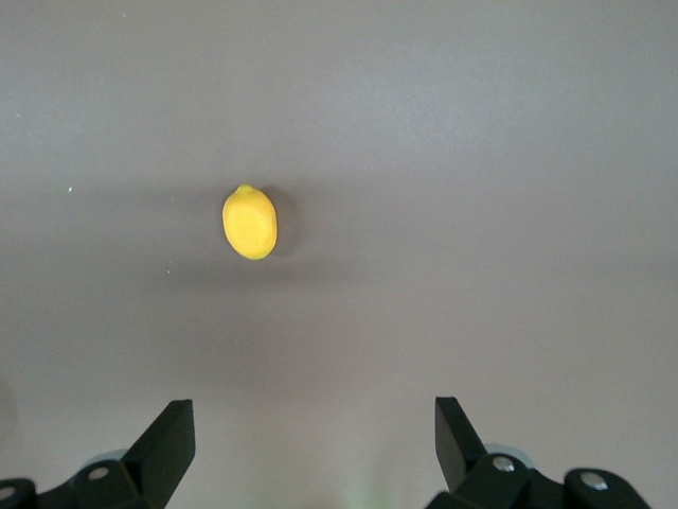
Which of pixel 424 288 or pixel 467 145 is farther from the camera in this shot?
pixel 424 288

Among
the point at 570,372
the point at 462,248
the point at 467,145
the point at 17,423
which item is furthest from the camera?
the point at 17,423

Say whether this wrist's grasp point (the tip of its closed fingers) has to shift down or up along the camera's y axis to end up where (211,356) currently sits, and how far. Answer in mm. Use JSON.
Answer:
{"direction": "down", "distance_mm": 83}

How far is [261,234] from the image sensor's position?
47.8cm

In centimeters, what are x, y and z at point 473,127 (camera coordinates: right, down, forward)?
(15.8, -15.5, 49.2)

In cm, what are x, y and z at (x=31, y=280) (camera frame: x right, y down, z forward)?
(-42.4, 3.3, 55.4)

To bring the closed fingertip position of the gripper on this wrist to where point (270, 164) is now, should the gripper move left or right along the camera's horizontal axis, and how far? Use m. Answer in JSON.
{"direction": "left", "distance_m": 0.077}

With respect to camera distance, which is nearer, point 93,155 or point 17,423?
point 93,155

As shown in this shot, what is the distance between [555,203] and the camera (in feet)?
1.685

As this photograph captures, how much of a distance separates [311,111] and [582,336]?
1.537ft

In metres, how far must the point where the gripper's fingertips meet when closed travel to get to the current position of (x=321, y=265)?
0.381

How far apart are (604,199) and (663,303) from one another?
0.566 feet

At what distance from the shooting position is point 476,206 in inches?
20.35

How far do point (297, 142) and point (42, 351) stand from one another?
18.58 inches

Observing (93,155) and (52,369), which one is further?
(52,369)

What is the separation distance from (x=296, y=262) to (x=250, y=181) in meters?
0.118

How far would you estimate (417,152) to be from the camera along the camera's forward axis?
50.1 centimetres

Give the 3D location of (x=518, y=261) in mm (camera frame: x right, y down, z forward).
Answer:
(231, 7, 534)

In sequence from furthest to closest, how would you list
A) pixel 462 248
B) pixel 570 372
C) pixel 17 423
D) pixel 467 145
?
1. pixel 17 423
2. pixel 570 372
3. pixel 462 248
4. pixel 467 145

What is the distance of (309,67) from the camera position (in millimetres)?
478

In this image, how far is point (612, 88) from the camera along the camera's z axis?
0.477 m

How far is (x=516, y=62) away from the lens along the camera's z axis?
472 mm

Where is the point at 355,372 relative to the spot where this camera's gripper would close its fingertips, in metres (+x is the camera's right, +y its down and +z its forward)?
(0.030, 0.105, 0.417)

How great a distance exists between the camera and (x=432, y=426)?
23.71 inches

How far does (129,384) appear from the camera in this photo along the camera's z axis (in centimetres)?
59.3

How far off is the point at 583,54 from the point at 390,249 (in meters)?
0.318

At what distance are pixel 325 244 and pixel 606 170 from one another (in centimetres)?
36.1
